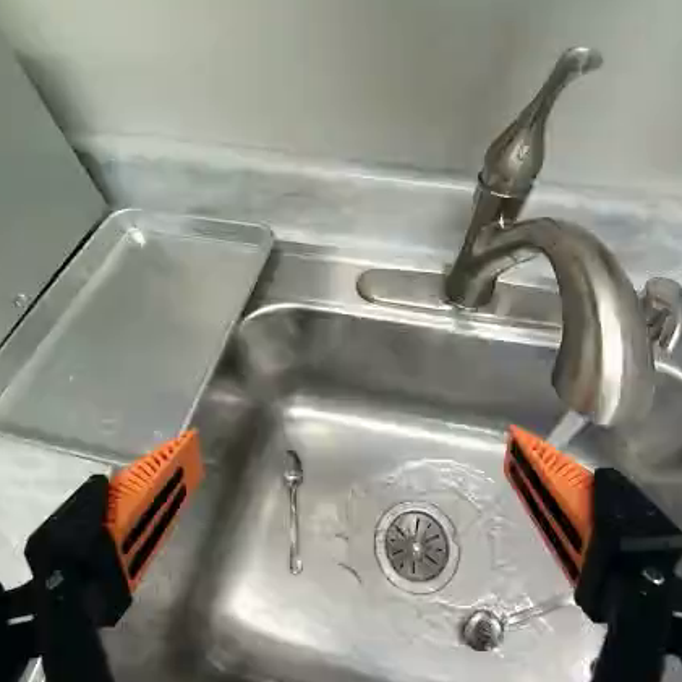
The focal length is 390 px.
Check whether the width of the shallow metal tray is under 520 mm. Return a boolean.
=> true
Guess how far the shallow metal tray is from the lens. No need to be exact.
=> 444 mm
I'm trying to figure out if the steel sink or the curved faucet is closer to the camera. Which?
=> the curved faucet
